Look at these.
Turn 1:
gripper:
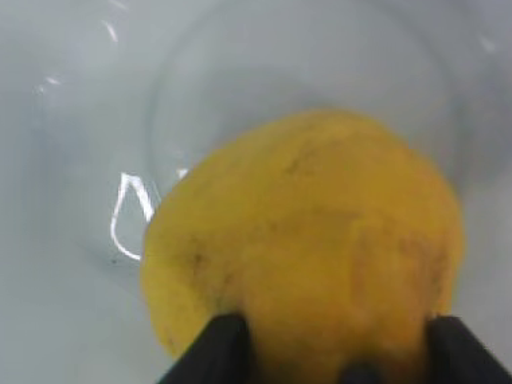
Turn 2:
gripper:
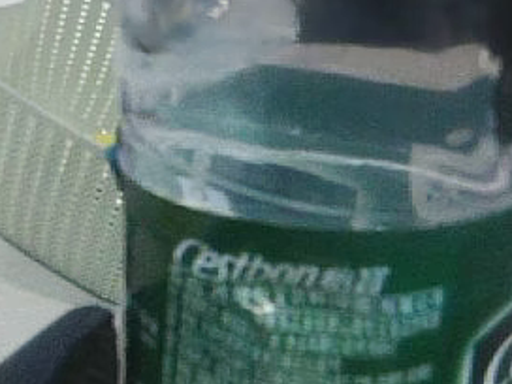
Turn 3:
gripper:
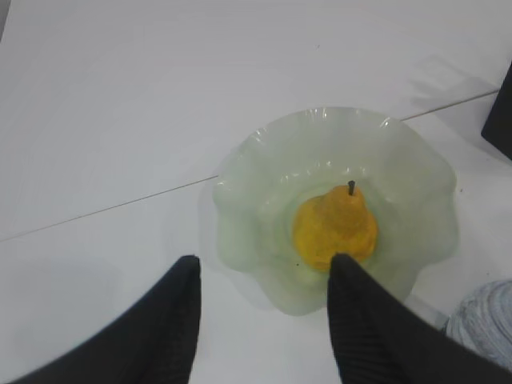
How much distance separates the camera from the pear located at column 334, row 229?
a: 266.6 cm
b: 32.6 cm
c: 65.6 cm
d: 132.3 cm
b
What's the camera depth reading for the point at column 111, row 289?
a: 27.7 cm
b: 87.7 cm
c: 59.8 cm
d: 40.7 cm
d
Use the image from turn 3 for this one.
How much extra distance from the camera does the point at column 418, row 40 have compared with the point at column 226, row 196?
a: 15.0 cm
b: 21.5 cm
a
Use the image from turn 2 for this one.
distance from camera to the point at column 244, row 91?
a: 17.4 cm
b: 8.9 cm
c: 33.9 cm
b
